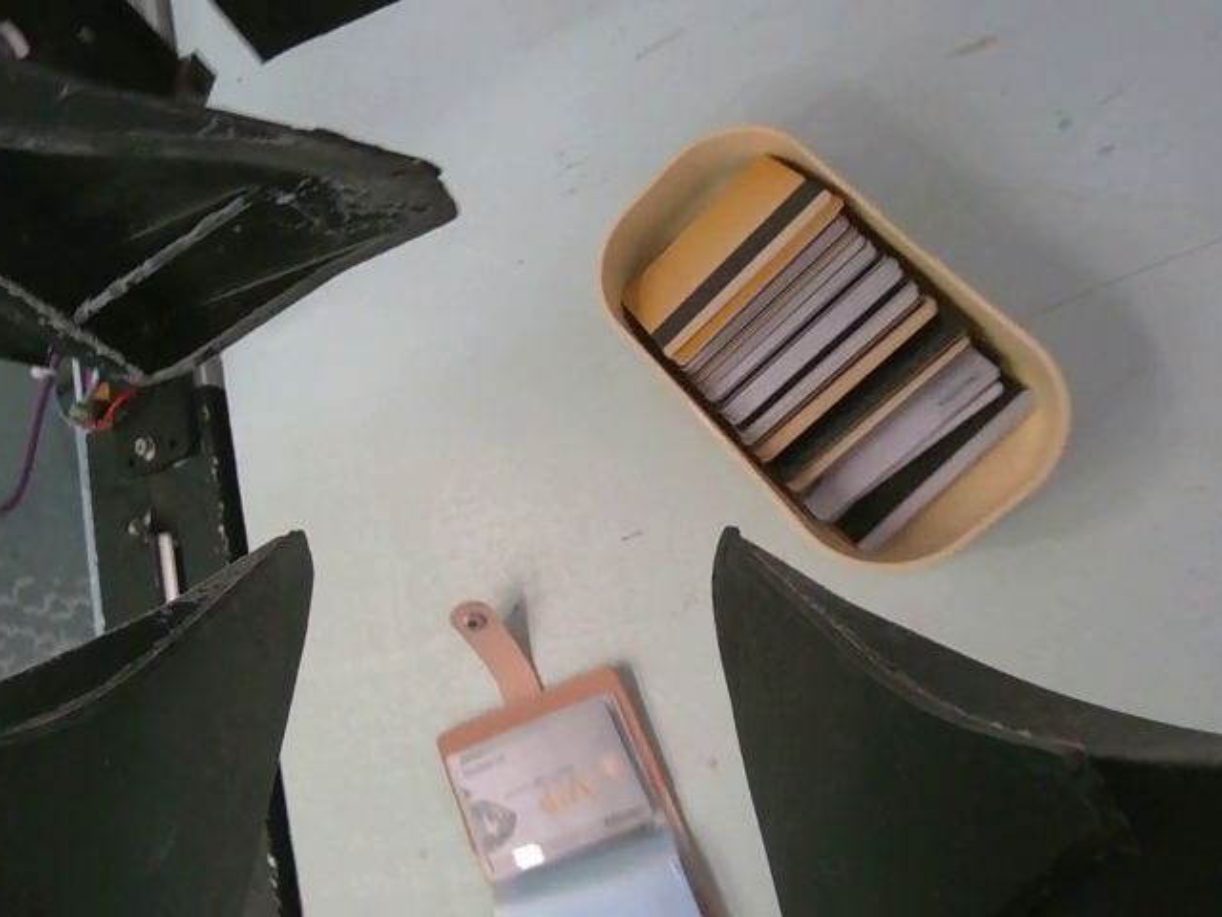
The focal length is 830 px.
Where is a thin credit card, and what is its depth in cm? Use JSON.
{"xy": [554, 797], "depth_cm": 37.9}
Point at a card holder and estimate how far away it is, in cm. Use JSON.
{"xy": [1009, 472], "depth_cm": 30.4}
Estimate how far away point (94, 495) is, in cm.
55.9
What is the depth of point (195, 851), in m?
0.09
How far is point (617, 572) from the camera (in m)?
0.38
